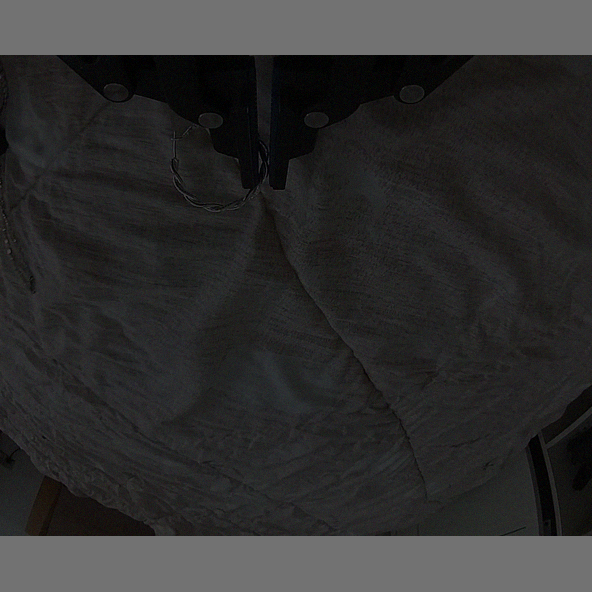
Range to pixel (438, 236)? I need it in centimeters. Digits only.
13.9
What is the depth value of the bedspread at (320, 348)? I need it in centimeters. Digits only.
20.1
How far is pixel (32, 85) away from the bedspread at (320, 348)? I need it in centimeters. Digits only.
23.9
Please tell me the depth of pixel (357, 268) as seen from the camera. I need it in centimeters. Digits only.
15.6
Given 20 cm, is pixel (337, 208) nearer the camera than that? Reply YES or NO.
YES
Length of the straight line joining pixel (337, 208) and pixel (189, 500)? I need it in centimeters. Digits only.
82.7
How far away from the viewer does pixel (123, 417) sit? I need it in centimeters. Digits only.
31.2
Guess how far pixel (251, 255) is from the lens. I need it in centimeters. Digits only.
15.4
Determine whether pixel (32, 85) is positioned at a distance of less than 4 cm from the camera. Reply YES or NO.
NO
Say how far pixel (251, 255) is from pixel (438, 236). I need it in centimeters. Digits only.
9.5
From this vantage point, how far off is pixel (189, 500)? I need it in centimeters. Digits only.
64.0
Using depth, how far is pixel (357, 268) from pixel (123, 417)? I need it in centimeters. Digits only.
33.3
